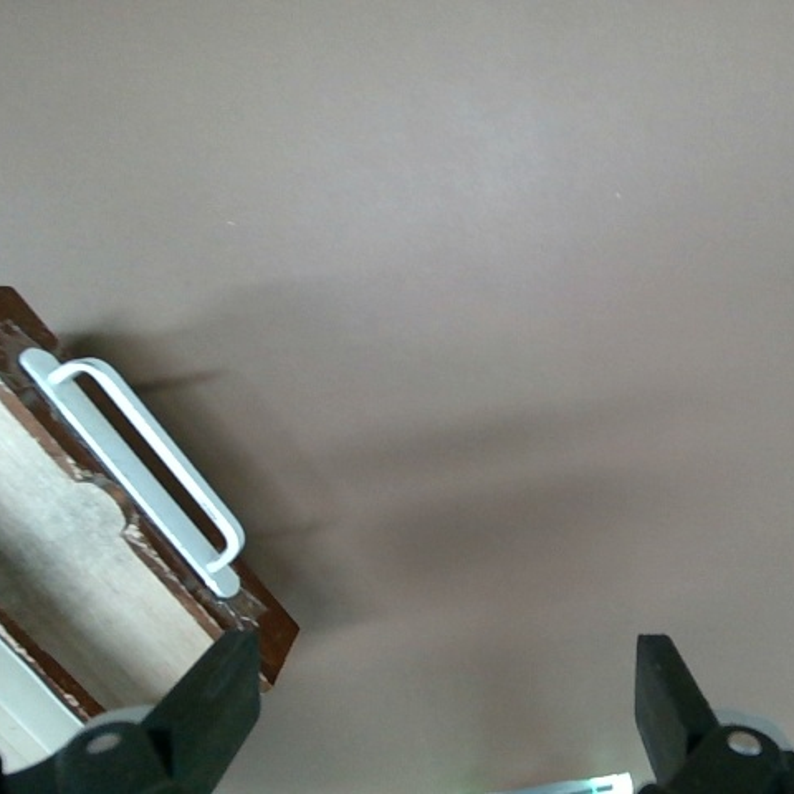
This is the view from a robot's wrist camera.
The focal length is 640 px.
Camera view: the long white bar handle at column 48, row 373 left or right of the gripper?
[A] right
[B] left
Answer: B
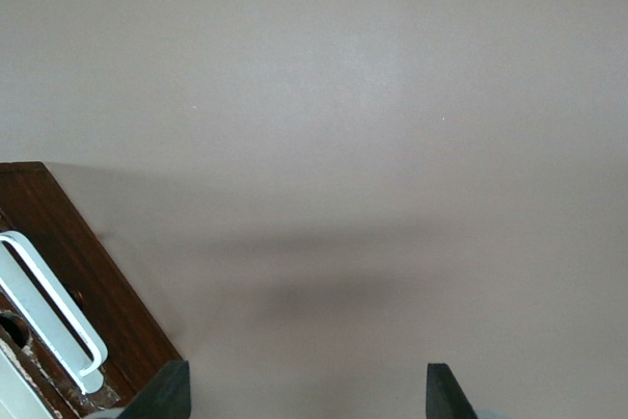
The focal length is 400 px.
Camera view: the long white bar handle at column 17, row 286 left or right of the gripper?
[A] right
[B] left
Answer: B
